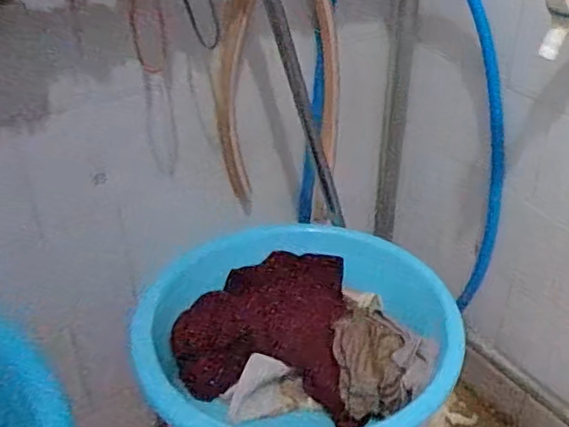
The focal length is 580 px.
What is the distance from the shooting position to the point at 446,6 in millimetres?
736

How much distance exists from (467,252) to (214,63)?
48.8cm

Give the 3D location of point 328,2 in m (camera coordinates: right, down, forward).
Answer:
(0.057, -0.275, 0.728)

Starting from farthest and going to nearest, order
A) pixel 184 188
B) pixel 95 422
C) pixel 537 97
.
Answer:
pixel 95 422, pixel 184 188, pixel 537 97

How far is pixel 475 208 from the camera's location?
86.2 centimetres

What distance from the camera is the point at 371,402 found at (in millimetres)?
662

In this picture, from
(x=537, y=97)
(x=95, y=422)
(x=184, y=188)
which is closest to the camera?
(x=537, y=97)

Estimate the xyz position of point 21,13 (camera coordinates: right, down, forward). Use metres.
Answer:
(-0.225, -0.179, 0.554)

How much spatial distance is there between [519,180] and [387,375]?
305 mm

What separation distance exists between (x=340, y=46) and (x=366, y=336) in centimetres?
38.0

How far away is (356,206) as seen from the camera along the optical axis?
0.924m

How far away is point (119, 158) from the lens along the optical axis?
28.95 inches

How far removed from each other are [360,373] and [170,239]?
0.346 m

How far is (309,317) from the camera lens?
78.0 centimetres

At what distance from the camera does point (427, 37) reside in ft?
2.535

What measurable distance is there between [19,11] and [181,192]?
33.1 cm

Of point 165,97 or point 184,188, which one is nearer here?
point 165,97

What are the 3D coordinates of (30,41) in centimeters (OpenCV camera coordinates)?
(-22.9, -16.4, 59.0)

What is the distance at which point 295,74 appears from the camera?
69.4 cm

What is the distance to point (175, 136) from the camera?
754 millimetres

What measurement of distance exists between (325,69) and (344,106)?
68 millimetres
